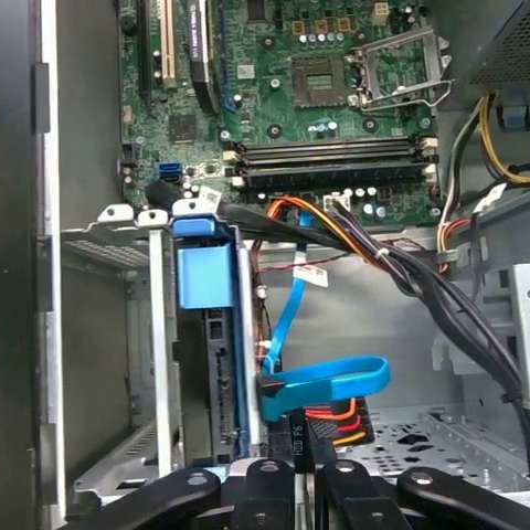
Quick check: width of the square metal-capped processor chip @ (x=319, y=77)?

Approx. 4.1 centimetres

What's the distance between the green board @ (x=292, y=85) and the motherboard @ (x=257, y=99)?

Approx. 3.0 centimetres

Where along the depth axis is the motherboard @ (x=257, y=99), counting from the camera?

Approx. 35.1 centimetres

